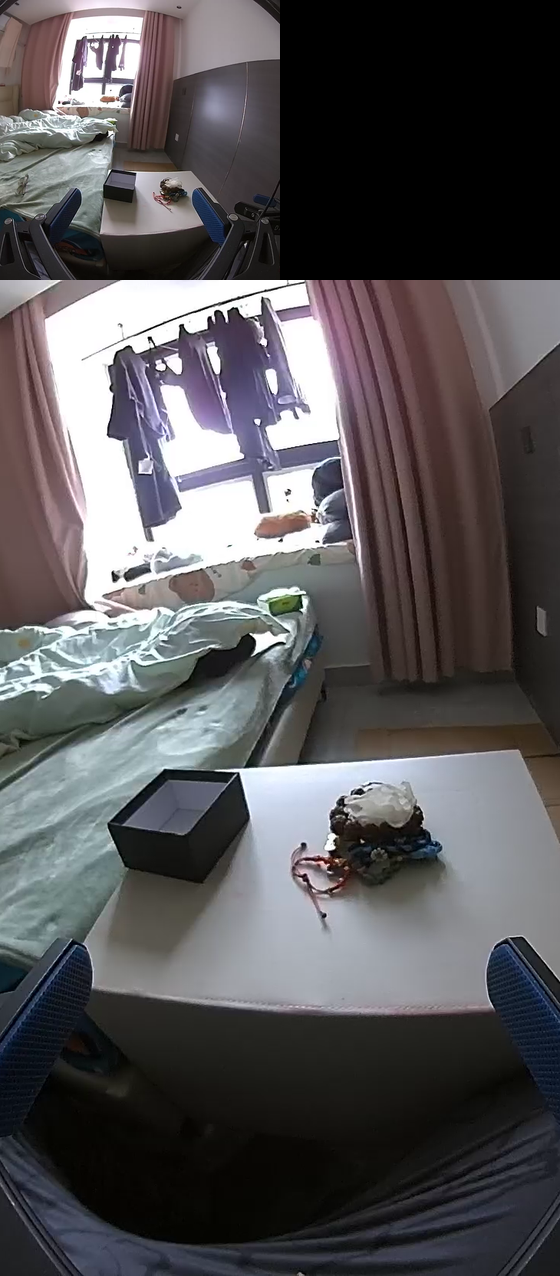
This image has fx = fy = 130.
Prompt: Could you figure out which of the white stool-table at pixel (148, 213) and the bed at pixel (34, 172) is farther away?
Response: bed

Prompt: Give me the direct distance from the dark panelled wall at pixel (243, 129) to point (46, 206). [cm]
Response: 106.0

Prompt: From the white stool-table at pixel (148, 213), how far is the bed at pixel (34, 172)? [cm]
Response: 53.4

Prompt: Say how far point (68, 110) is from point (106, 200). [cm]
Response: 188.1

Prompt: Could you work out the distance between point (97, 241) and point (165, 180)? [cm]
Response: 34.6

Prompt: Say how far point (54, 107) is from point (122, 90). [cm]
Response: 115.7

